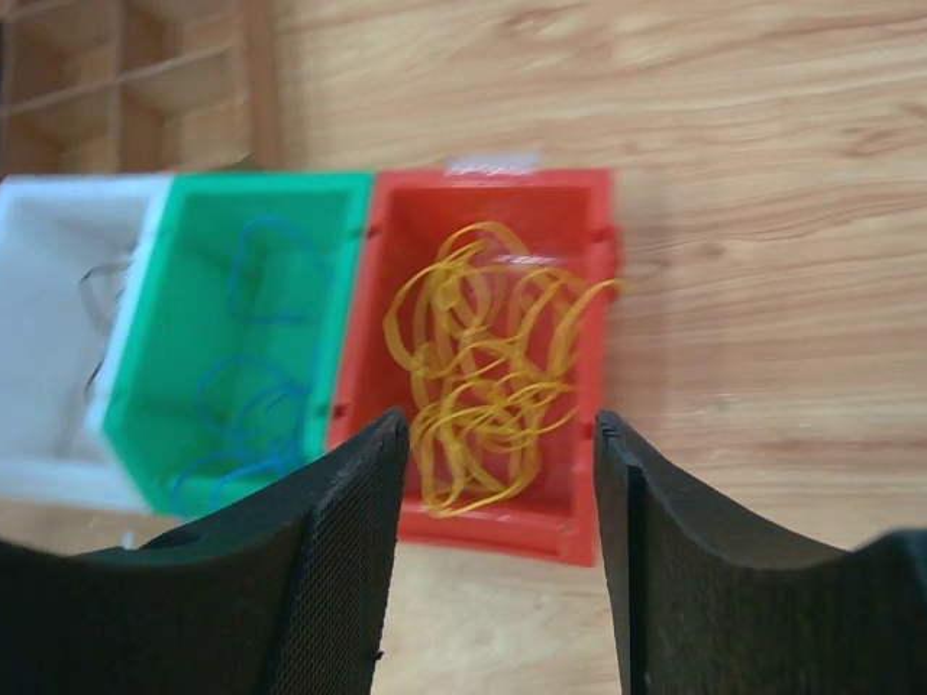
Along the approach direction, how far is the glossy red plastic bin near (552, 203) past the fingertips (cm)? 17 centimeters
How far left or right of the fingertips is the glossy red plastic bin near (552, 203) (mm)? Right 18 millimeters
